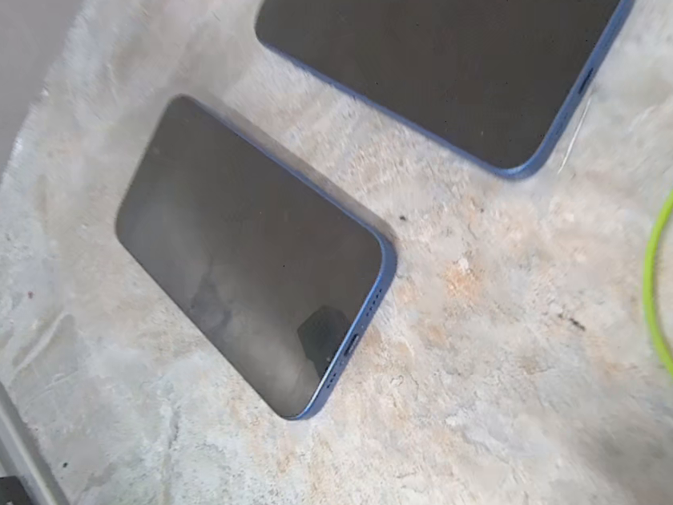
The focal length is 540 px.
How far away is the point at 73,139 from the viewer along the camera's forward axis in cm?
35.6

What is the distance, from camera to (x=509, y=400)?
0.500 ft

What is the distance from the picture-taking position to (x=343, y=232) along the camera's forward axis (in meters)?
0.200

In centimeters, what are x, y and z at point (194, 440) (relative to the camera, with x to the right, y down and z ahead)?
(-5.6, 7.3, 23.9)

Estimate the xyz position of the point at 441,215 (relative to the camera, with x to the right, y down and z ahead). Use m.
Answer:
(0.037, -0.011, 0.182)

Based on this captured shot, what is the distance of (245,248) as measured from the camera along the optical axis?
0.228 metres

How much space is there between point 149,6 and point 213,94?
0.283 feet

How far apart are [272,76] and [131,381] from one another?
0.144 metres

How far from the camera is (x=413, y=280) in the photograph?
18.4 cm

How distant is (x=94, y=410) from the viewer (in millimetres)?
287

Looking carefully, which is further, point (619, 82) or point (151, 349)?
point (151, 349)

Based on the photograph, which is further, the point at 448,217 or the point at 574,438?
the point at 448,217

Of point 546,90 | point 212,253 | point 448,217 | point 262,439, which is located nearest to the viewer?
point 546,90

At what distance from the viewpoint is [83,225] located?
1.078ft

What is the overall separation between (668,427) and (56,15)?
0.467m

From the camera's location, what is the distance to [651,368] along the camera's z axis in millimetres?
128

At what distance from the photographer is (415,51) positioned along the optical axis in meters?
0.193

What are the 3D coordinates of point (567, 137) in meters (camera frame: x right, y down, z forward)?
(0.072, -0.033, 0.157)

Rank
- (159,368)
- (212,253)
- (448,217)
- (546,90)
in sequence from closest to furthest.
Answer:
1. (546,90)
2. (448,217)
3. (212,253)
4. (159,368)

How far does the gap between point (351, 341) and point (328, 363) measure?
0.010 m

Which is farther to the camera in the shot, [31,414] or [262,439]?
[31,414]

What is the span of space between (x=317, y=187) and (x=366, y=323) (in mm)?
55

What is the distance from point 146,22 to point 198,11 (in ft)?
0.145
